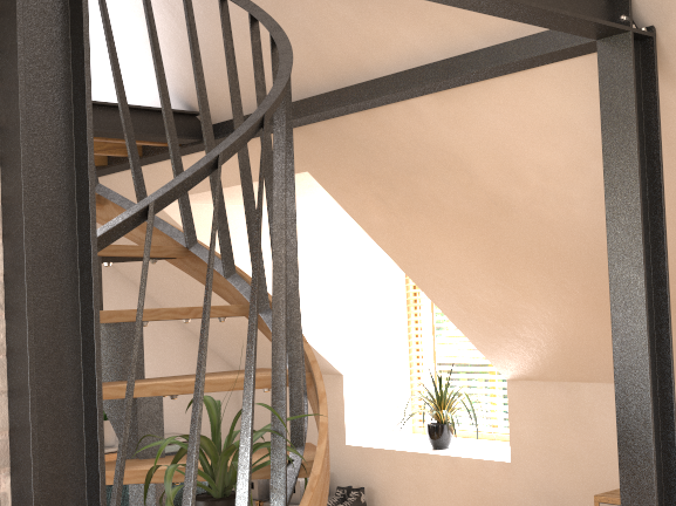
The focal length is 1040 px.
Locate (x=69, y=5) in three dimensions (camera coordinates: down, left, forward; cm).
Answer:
(-47, 51, 204)

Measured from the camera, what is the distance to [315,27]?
4.08m

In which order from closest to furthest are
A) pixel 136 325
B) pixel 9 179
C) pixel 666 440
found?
pixel 9 179 → pixel 136 325 → pixel 666 440

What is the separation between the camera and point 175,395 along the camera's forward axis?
330cm

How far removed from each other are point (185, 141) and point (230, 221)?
1.45 metres

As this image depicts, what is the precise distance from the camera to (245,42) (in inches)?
173

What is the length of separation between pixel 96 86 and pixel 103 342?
219 centimetres

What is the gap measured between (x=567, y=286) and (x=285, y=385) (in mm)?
2248

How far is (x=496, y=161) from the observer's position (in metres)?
4.20

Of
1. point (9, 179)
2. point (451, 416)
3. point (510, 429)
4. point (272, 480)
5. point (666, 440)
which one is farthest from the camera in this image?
point (451, 416)

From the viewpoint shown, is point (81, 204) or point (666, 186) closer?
point (81, 204)

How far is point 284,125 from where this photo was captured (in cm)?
297

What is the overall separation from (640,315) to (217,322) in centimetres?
450

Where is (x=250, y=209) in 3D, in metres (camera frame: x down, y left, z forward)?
(-0.15, 0.30, 3.68)

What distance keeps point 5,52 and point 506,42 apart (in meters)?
2.07

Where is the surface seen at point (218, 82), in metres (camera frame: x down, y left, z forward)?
(-0.77, 0.53, 4.75)

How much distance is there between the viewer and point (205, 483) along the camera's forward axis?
13.1 ft

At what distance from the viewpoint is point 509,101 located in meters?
3.86

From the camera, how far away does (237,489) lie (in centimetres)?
258

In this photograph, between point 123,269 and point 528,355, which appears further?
point 123,269

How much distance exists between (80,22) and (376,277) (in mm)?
5239

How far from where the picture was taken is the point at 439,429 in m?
6.38

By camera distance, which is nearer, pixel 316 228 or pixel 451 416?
pixel 451 416
